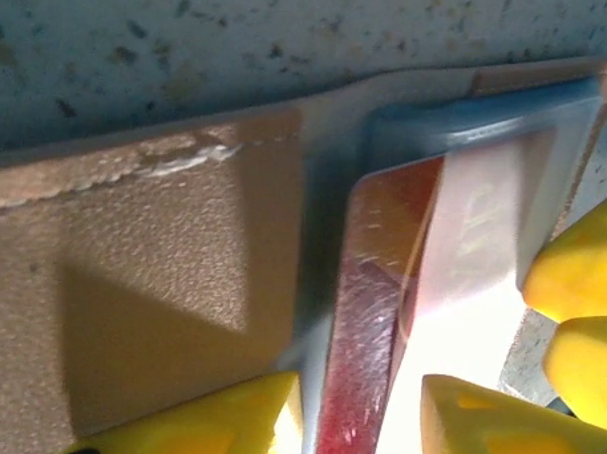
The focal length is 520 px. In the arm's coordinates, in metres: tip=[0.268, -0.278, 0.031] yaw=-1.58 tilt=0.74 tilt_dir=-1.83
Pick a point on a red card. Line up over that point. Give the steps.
Red card: pixel (373, 317)
Where the gripper would land: (339, 378)
Gap right in the picture: about 0.009 m
Gap up in the picture: about 0.011 m
Picture right, in the arm's axes = (cos(yaw), sin(yaw)) = (cos(-1.58), sin(-1.58)) = (-0.009, -1.000)
Picture up, in the arm's axes = (-sin(yaw), cos(yaw)) = (1.000, -0.009)
Move = gap right * picture right + gap up * picture up = 0.009 * (-0.009, -1.000) + 0.011 * (1.000, -0.009) = (0.011, -0.009) m
New position = tip + move = (0.268, -0.278) + (0.011, -0.009) = (0.279, -0.287) m
Length of the move = sqrt(0.011^2 + (-0.009)^2) = 0.014 m
Lined up already (within 0.02 m)? 0.014 < 0.02, so yes
